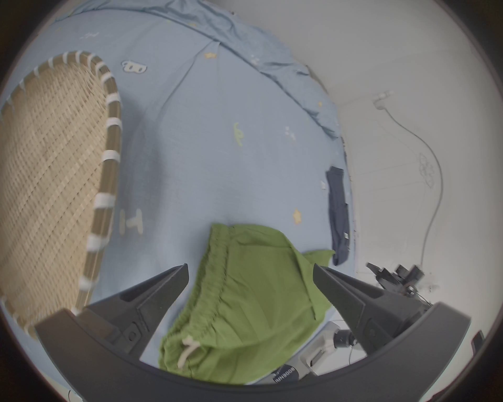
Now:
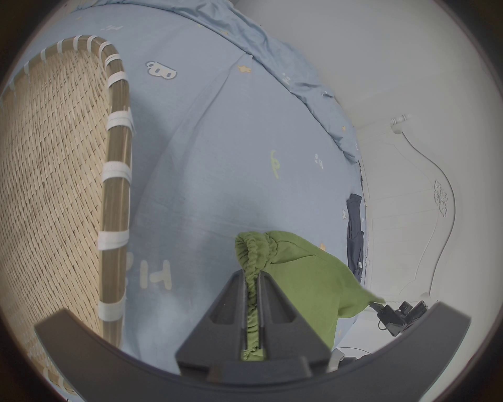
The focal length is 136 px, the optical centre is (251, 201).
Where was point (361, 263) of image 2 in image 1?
[347, 234]
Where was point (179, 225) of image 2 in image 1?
[149, 182]
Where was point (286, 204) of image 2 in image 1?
[251, 168]
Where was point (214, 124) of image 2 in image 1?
[179, 104]
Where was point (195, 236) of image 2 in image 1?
[163, 191]
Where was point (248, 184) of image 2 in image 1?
[210, 149]
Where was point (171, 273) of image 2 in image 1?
[143, 221]
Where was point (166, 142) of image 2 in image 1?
[139, 121]
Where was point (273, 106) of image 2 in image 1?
[238, 85]
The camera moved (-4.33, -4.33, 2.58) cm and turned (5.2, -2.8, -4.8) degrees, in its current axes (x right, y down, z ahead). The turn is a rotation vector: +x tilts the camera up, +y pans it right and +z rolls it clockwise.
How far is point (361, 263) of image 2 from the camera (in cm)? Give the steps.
Match in image 1: (347, 234)
Lens distortion: too large to triangulate
Depth ≈ 48.8 cm
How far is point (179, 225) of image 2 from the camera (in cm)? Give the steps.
Match in image 1: (149, 182)
Lens distortion: too large to triangulate
Depth ≈ 12.0 cm
